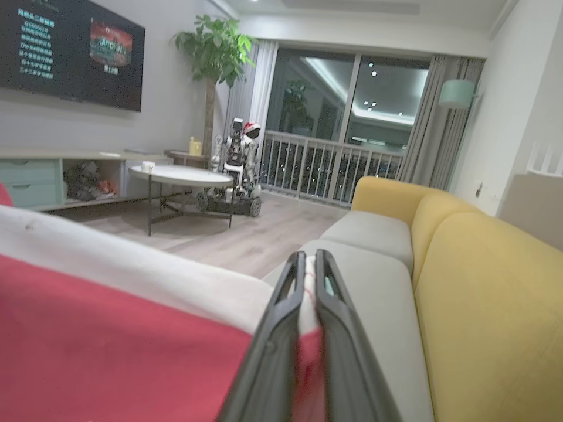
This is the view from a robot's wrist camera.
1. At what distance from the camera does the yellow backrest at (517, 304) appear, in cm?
Looks like 46.1 cm.
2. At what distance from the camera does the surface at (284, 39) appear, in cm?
Looks like 397.4 cm.
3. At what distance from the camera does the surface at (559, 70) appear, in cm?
Looks like 133.2 cm.
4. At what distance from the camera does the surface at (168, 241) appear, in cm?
Looks like 221.2 cm.
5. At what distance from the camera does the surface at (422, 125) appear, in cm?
Looks like 342.7 cm.
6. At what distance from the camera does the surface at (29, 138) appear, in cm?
Looks like 219.9 cm.
